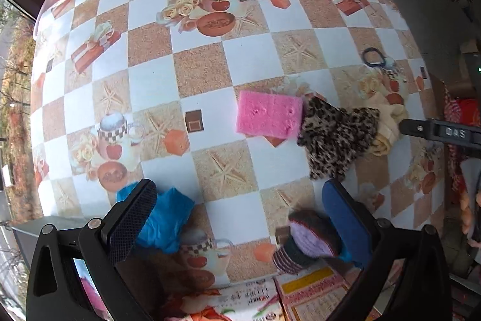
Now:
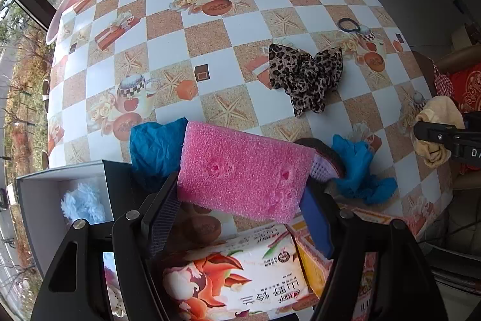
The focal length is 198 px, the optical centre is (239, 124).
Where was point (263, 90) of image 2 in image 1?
[267, 149]
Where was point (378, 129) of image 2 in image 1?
[384, 186]
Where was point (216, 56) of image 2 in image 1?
[212, 98]
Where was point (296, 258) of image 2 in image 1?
[281, 317]
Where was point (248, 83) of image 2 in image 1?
[249, 138]
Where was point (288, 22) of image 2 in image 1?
[305, 51]
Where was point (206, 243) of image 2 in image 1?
[200, 290]
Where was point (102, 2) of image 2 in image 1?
[81, 5]
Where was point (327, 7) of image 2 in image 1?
[352, 31]
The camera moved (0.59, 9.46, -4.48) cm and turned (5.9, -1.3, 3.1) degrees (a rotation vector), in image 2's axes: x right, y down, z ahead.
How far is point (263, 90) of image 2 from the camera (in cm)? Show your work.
In image 1: (267, 149)
Lens distortion: small
With the camera's turn undone = (267, 149) rotated by (-5.9, 1.3, -3.1) degrees = (274, 168)
Disparity in y = 168 - 90 = 78 px
Pixels from centre = 168 - 124 = 44 px
Depth = (focal length * move down - pixels from centre * move ahead) / disparity = (198 * 9.46 - 44 * (-4.48)) / 78 = (1873.08 - (-197.12)) / 78 = 2070.2 / 78 = 26.5 cm
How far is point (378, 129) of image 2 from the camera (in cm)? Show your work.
In image 1: (384, 186)
Lens distortion: too large to triangulate
Depth: about 25.4 cm
